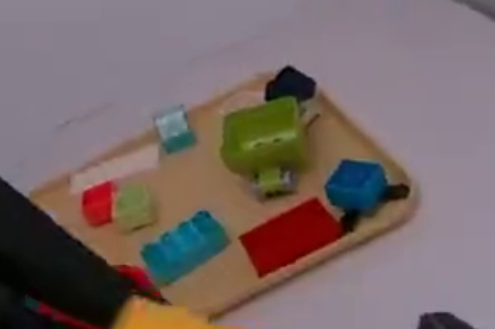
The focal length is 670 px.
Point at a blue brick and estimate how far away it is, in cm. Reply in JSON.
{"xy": [357, 183], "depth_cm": 46.3}
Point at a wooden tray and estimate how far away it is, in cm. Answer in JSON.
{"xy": [188, 183], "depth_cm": 59.5}
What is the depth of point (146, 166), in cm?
64.0
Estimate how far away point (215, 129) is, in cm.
65.0
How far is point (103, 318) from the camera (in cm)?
12.1
